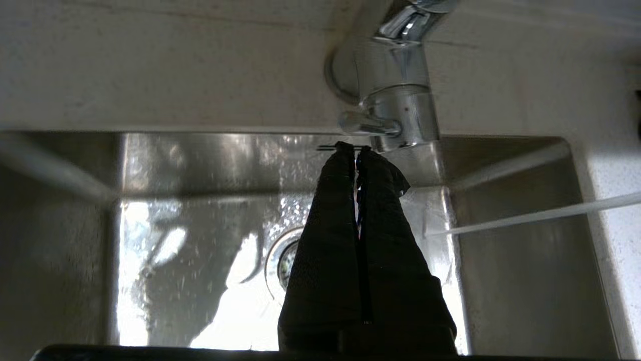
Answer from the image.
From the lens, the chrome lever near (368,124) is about 20.7 centimeters away.
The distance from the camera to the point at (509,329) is 42.1 centimeters.
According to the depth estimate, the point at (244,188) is 42.2 centimeters from the camera.
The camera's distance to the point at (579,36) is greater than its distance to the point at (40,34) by 11.3 centimeters.
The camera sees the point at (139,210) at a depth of 39.7 centimeters.
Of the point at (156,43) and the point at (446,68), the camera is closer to the point at (156,43).
